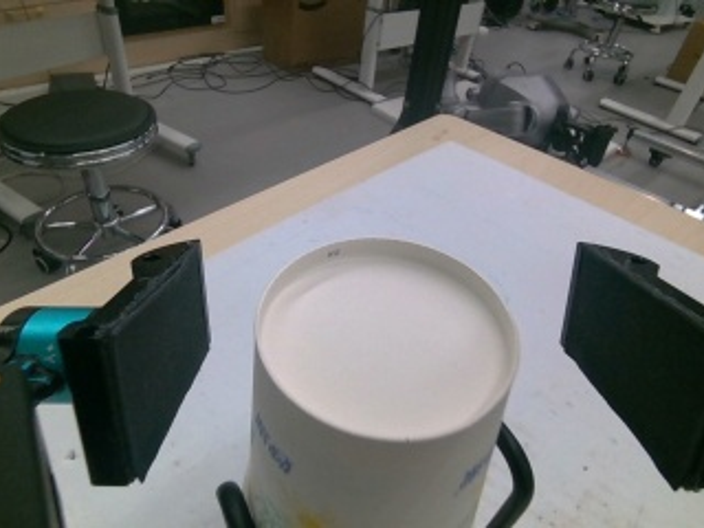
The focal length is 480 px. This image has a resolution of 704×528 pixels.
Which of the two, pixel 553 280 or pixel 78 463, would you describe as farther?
pixel 553 280

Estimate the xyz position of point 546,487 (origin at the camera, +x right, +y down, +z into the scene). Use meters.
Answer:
(0.112, 0.129, 0.276)

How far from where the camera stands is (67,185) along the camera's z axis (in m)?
1.493

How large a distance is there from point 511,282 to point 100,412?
1.263 ft

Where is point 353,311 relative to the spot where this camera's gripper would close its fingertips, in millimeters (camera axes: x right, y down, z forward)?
(-8, 4, -5)

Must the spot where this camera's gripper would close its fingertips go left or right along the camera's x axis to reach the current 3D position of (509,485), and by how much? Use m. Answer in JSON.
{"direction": "right", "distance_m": 0.082}

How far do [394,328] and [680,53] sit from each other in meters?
3.494

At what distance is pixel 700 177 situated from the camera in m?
1.995

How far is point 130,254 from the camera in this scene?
408 millimetres

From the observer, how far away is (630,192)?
0.582 metres

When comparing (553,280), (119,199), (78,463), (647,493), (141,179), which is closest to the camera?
(78,463)

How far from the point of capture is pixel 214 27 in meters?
2.412

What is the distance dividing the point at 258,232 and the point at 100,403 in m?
0.390

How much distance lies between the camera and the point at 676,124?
7.518 feet

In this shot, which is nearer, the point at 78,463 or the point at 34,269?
the point at 78,463

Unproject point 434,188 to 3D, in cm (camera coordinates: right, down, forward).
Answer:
(8.9, -8.2, 51.7)

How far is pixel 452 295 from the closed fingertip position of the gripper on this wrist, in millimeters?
16

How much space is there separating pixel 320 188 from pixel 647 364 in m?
0.458

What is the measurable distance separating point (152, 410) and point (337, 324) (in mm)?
42

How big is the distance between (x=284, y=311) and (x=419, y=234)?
14.03 inches

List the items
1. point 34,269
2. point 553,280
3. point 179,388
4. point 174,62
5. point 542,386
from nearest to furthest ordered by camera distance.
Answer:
point 179,388, point 542,386, point 553,280, point 34,269, point 174,62

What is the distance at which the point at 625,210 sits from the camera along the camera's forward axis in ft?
1.790

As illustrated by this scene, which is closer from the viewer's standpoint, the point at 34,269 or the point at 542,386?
the point at 542,386

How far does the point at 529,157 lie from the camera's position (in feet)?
2.047

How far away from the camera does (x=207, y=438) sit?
0.904 feet

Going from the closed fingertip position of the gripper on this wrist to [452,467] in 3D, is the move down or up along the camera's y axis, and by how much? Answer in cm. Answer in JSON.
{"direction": "down", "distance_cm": 3.3}

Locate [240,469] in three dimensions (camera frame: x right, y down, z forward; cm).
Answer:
(-6.2, 11.5, 26.3)
